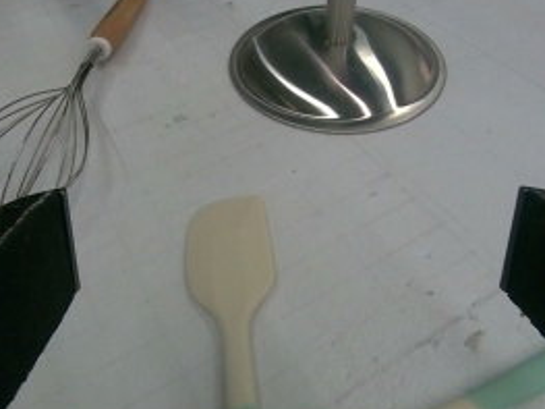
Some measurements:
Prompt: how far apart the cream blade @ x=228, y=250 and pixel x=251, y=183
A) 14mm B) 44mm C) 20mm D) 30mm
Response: B

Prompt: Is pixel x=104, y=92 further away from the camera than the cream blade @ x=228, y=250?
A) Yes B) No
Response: A

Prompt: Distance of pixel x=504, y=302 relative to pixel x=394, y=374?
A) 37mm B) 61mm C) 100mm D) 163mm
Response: B

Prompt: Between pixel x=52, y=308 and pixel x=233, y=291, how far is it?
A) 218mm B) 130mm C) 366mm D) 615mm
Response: B

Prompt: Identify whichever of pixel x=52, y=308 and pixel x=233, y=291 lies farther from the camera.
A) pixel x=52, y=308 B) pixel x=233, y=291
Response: B

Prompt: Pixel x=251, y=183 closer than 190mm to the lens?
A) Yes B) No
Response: B

